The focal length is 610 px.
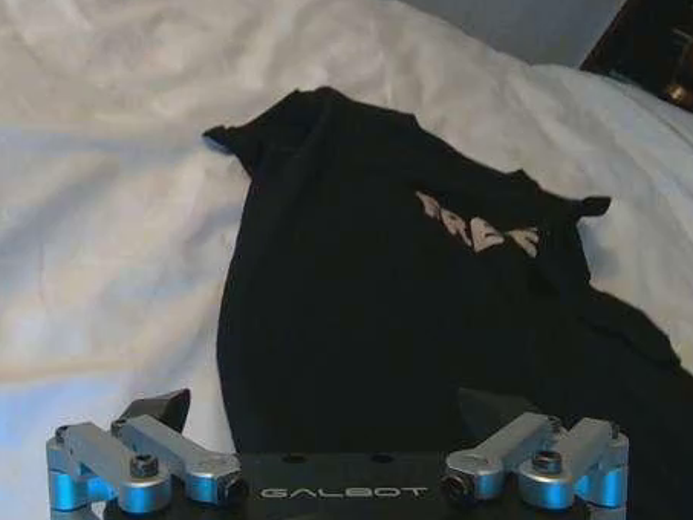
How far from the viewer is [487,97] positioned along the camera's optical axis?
1.128 metres

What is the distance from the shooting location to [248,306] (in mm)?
389

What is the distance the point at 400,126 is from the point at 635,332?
0.341 m

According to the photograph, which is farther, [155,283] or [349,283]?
[349,283]

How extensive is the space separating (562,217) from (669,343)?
0.539 ft

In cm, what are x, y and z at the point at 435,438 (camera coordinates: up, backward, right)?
(-11.2, -38.5, 5.5)

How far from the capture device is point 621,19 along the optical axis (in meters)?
3.428

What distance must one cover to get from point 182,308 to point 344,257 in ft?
0.494

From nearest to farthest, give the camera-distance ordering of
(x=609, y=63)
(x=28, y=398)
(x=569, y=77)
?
(x=28, y=398) → (x=569, y=77) → (x=609, y=63)

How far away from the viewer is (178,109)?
1.858 ft

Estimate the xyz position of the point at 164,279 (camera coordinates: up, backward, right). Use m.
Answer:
(-0.012, -0.382, -0.118)

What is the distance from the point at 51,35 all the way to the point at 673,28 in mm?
3526

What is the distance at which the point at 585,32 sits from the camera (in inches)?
140.87

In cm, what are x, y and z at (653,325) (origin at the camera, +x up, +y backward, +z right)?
(-6.8, -65.3, 31.8)

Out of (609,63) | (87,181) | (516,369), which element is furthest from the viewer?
(609,63)

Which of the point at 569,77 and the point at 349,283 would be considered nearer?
the point at 349,283

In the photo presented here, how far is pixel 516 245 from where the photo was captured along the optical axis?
61.3 cm

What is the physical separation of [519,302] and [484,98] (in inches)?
25.92

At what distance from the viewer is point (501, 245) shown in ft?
2.008

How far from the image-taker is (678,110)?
1.570 metres

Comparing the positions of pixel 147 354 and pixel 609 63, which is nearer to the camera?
pixel 147 354

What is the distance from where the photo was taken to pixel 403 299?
0.478 metres

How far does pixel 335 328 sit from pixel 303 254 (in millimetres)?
67
